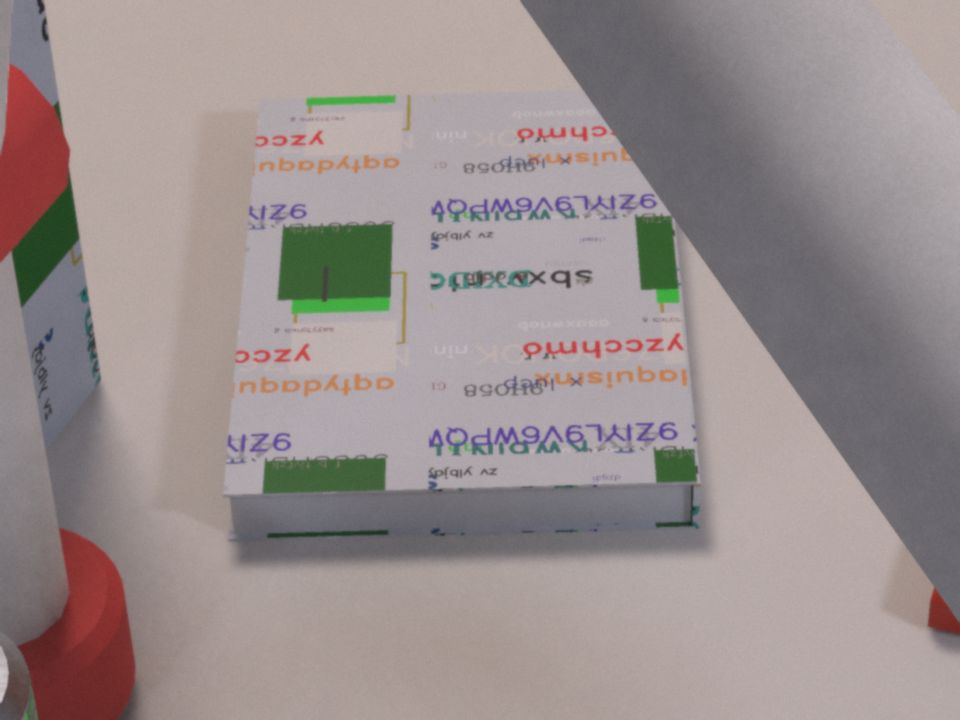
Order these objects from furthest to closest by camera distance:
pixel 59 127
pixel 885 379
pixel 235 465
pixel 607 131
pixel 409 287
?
pixel 607 131
pixel 409 287
pixel 235 465
pixel 59 127
pixel 885 379

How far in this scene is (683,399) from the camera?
83.5 centimetres

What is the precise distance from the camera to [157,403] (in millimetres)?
869

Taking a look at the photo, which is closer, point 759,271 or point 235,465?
point 759,271

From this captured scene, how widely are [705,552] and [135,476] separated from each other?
6.68 inches

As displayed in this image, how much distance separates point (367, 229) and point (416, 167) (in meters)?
0.04

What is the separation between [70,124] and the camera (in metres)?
0.98

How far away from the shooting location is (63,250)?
0.83 meters

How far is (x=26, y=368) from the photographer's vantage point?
70.3cm

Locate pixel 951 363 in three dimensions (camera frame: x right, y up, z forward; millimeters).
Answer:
(60, 0, 364)

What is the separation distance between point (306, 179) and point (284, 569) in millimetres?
163

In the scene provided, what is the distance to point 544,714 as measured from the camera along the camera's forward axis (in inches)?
30.13

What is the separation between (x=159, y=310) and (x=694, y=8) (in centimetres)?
53.7

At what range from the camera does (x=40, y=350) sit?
2.740ft

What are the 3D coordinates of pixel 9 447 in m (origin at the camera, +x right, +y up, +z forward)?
(-0.116, -0.022, 0.704)

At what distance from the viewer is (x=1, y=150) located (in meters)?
0.66

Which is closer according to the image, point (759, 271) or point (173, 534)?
point (759, 271)
